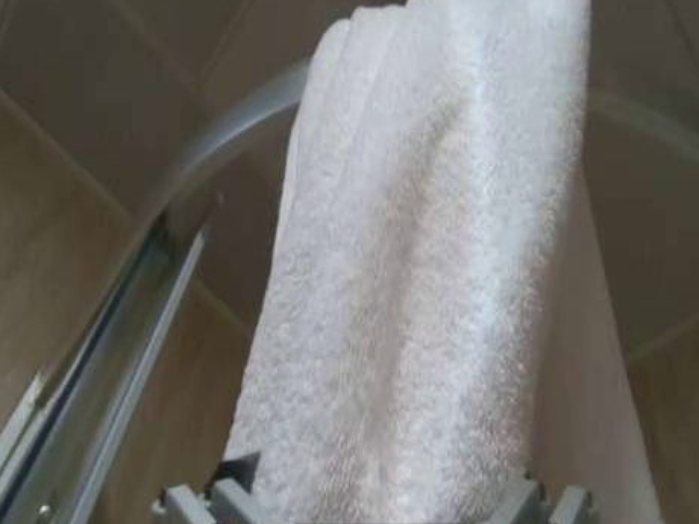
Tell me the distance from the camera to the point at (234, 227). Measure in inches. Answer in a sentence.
From the lens, the point at (234, 227) is about 39.2 inches away.
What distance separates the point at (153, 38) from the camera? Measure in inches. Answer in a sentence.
The distance between the lens and the point at (153, 38) is 32.9 inches.
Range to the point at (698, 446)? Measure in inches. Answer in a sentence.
The distance from the camera to the point at (698, 446) is 33.3 inches.
